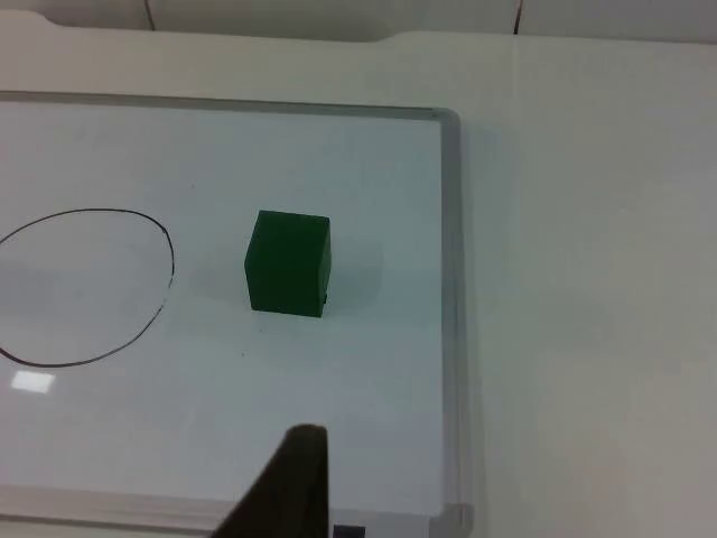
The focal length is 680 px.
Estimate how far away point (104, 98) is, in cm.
63.9
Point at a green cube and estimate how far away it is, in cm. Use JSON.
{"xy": [288, 263], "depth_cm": 43.5}
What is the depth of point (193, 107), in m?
0.629
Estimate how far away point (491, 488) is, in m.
0.394
